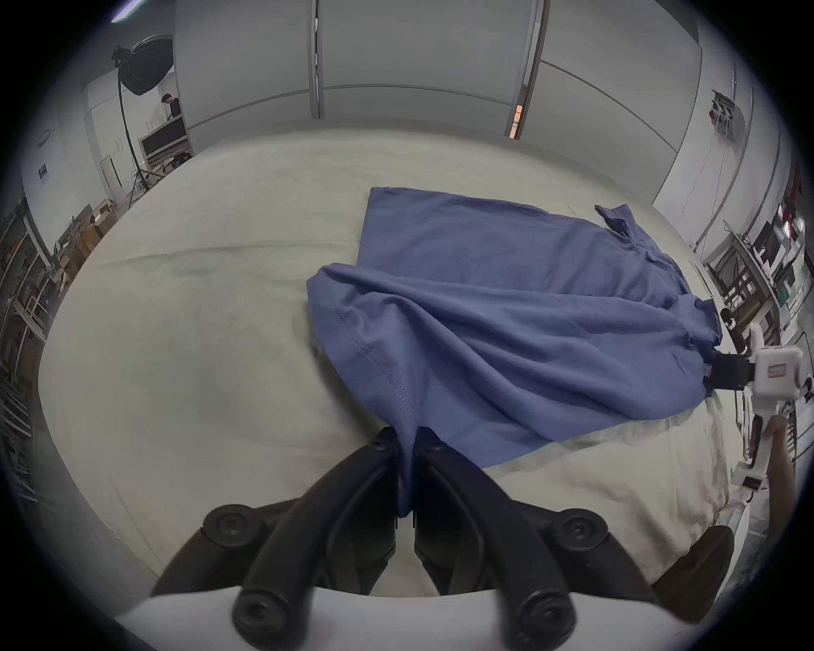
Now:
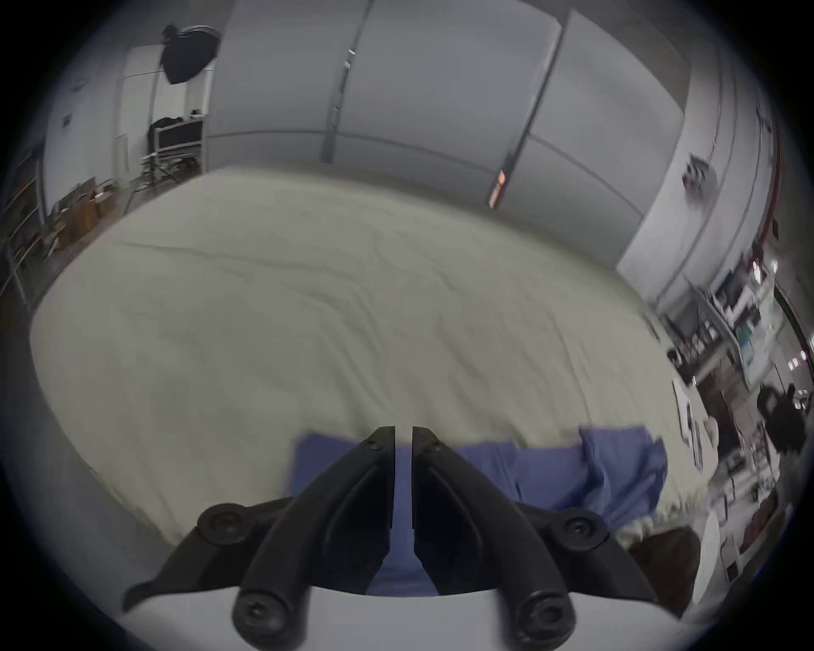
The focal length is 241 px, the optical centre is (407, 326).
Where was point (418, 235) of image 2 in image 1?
[429, 172]
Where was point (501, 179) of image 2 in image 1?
[518, 111]
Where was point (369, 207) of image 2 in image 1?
[364, 150]
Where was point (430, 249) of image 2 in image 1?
[446, 188]
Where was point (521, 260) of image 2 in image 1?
[563, 196]
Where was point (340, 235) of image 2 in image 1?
[325, 188]
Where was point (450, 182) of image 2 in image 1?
[460, 119]
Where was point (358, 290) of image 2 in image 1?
[346, 259]
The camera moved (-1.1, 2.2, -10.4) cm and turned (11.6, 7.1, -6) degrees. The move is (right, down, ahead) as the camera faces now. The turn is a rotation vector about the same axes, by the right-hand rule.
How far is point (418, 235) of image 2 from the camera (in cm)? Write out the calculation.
Match in image 1: (429, 172)
Lens distortion: too large to triangulate
Depth: about 47.3 cm
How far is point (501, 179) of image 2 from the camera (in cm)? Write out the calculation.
Match in image 1: (518, 111)
Lens distortion: too large to triangulate
Depth: about 116.6 cm
